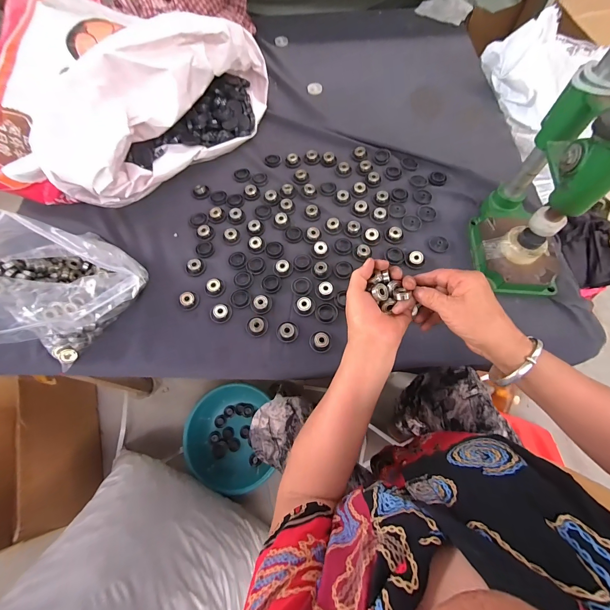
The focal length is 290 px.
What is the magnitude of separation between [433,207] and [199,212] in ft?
1.445

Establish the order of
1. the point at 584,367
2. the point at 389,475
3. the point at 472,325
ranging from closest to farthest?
the point at 472,325 → the point at 389,475 → the point at 584,367

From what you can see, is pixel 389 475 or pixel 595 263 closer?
pixel 389 475

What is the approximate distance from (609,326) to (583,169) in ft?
3.106

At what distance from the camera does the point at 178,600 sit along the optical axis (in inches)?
18.42

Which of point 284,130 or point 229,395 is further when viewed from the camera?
point 229,395

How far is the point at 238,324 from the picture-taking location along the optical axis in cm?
46.2

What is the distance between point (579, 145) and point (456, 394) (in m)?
0.365

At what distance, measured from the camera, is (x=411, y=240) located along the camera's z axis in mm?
515

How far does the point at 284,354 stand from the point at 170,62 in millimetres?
488

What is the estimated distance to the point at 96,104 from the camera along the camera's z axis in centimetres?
43.6

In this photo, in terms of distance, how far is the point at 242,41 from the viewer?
1.757ft

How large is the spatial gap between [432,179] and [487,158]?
13.3 cm

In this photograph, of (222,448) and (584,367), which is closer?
(222,448)

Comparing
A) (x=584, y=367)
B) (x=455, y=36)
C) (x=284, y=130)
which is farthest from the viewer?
(x=584, y=367)

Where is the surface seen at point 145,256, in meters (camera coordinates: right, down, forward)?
(-0.279, -0.085, 0.515)

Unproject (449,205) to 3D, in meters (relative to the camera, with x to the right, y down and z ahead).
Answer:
(0.268, -0.186, 0.547)

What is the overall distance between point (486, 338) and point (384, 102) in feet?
2.054

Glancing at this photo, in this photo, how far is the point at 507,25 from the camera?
1.276 meters

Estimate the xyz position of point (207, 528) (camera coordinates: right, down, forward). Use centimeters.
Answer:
(-19.3, 44.4, 58.5)

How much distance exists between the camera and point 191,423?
2.583 ft

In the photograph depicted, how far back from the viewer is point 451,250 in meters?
0.501

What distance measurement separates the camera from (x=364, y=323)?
347 mm
